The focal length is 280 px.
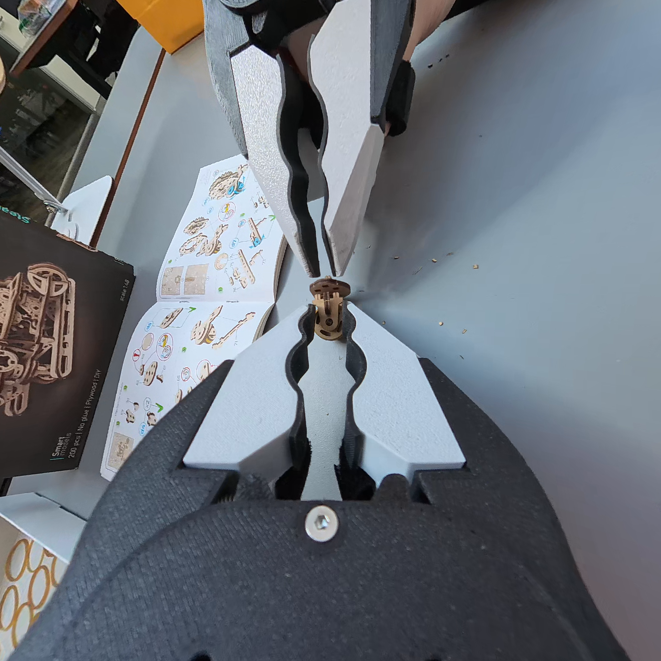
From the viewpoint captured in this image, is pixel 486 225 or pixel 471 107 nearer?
pixel 486 225

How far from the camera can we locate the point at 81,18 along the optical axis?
1.545 metres

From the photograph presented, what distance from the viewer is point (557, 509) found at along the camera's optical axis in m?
0.104

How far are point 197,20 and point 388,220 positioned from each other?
1.593ft

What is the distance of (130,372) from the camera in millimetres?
232

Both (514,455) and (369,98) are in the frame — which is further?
(369,98)

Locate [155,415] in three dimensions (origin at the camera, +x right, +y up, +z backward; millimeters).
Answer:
(-132, -64, -209)

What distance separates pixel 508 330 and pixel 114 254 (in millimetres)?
411

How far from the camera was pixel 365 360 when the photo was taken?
94 millimetres

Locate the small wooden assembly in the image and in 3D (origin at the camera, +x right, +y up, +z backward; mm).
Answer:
(327, 311), at (-2, 10, -146)

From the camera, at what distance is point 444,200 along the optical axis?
0.160 metres

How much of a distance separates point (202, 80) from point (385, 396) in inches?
18.92

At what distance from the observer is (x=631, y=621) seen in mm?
89

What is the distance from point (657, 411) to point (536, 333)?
0.044 meters

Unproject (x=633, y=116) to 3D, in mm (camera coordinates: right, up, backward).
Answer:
(141, 99, -128)

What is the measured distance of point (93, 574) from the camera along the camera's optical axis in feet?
0.156

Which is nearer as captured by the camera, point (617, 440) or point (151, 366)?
point (617, 440)

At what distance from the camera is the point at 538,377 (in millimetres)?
118

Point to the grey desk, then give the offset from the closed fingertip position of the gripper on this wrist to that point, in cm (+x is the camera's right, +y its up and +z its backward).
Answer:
(536,214), offset (10.2, 4.3, 1.7)
